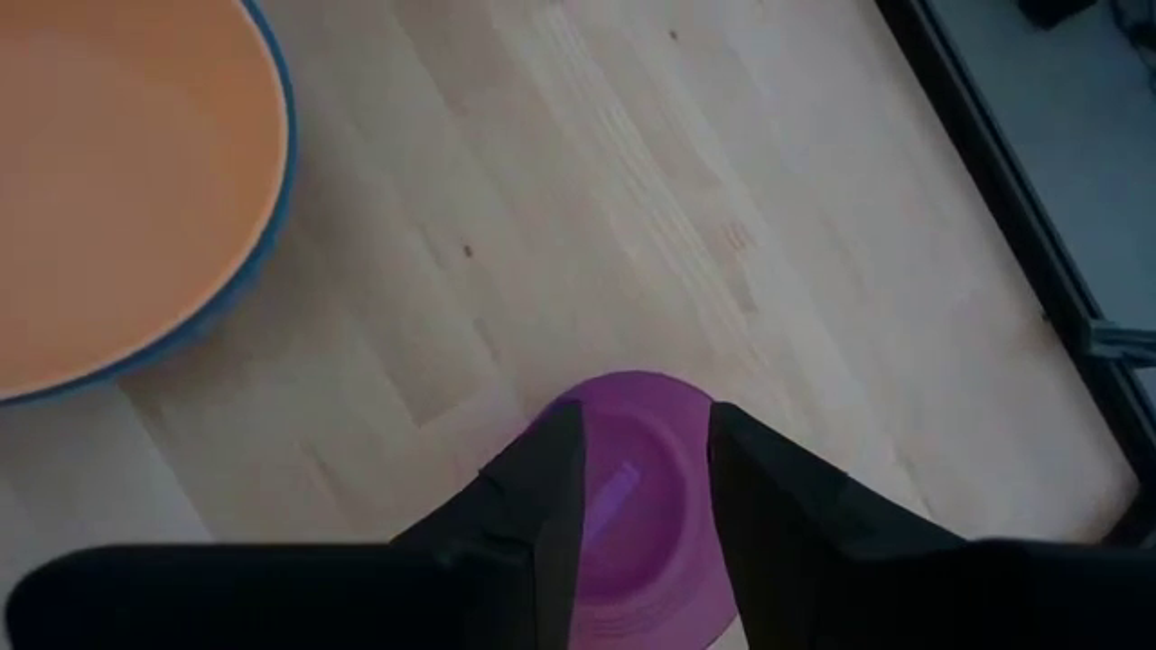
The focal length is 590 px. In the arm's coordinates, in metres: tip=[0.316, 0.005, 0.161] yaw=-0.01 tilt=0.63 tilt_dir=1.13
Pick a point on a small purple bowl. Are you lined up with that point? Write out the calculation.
Small purple bowl: pixel (631, 515)
Going straight down, the gripper lands at: (495, 439)
Gap right in the picture ≈ 0.067 m
Gap up in the picture ≈ -0.034 m
Picture right, in the arm's axes = (cos(yaw), sin(yaw)) = (cos(-0.01), sin(-0.01)) = (1.000, -0.010)
Picture up, in the arm's axes = (-sin(yaw), cos(yaw)) = (0.010, 1.000)
Move = gap right × picture right + gap up × picture up = 0.067 × (1.000, -0.010) + (-0.034) × (0.010, 1.000) = (0.067, -0.035) m
Goal = tip + move = (0.316, 0.005) + (0.067, -0.035) = (0.383, -0.030) m
Distance to move = √(0.067² + (-0.035)²) = 0.076 m
Lined up (within 0.02 m)? 0.076 ≥ 0.02, so no
